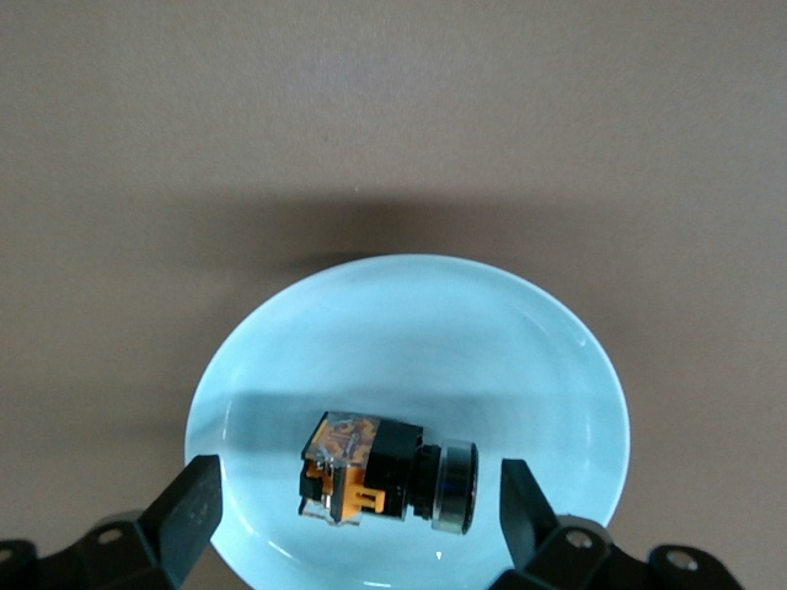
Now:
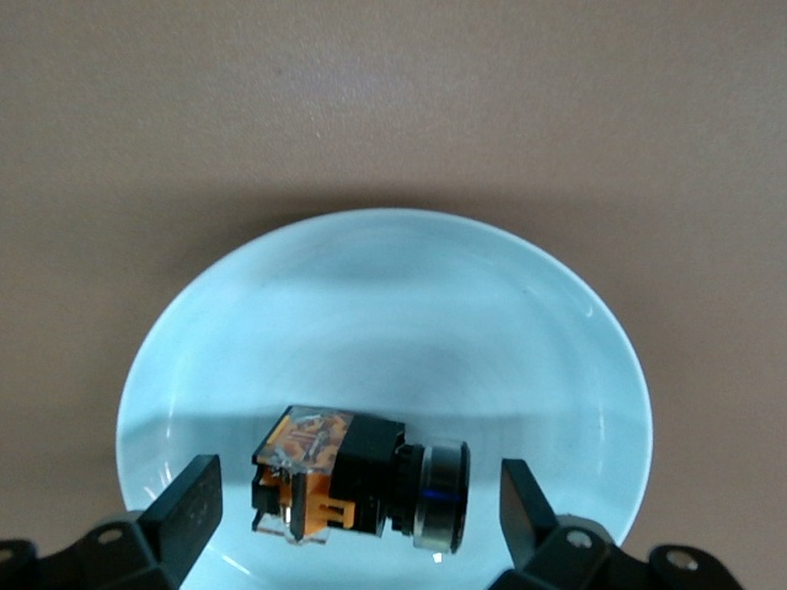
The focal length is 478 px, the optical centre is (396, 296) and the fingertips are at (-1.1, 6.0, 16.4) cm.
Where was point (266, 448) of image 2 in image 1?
[311, 446]
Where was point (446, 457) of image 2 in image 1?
[459, 456]
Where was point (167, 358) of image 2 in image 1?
[229, 369]
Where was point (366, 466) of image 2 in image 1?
[394, 462]
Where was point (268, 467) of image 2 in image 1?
[314, 462]
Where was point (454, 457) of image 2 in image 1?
[465, 456]
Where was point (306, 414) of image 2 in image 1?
[341, 419]
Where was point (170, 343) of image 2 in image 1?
[233, 355]
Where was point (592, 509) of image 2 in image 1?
[581, 498]
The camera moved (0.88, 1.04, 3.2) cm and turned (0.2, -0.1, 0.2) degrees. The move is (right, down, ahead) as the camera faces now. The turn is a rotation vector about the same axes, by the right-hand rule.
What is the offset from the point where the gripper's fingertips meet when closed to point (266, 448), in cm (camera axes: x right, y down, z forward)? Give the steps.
Match in image 1: (311, 446)
Lens distortion: small
Without the rotation = (311, 446) rotated by (-0.2, 0.1, -0.2) degrees = (312, 448)
Parallax in x = 312 - 266 = 46 px
Pixels from centre = 312 - 396 = -84 px
Depth = (focal length · move right - pixels from centre · move ahead) / parallax = (478 · 0.88 - (-84) · 3.2) / 46 = (420.64 - (-268.8)) / 46 = 689.44 / 46 = 15.0 cm
Right of the camera = (x - centre x) · depth / focal length = (266 - 396) · 15.0 / 478 = -4.1 cm
Down from the camera = (y - centre y) · depth / focal length = (448 - 296) · 15.0 / 478 = 4.8 cm
Offset = (right, down, depth) - fingertips = (-4.1, 4.8, 15.0) - (-1.1, 6.0, 16.4) = (-3.0, -1.2, -1.4) cm
Between the fingers? maybe
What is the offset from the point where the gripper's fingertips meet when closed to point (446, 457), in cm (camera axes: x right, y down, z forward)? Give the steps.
Match in image 1: (459, 456)
Lens distortion: small
Without the rotation = (459, 456) rotated by (-0.2, 0.1, -0.2) degrees = (460, 458)
Parallax in x = 460 - 446 = 14 px
Pixels from centre = 460 - 396 = 64 px
Depth = (focal length · move right - pixels from centre · move ahead) / parallax = (478 · 0.88 - 64 · 3.2) / 14 = (420.64 - 204.8) / 14 = 215.84 / 14 = 15.4 cm
Right of the camera = (x - centre x) · depth / focal length = (446 - 396) · 15.4 / 478 = 1.6 cm
Down from the camera = (y - centre y) · depth / focal length = (457 - 296) · 15.4 / 478 = 5.2 cm
Offset = (right, down, depth) - fingertips = (1.6, 5.2, 15.4) - (-1.1, 6.0, 16.4) = (2.7, -0.8, -1.0) cm
Between the fingers? maybe
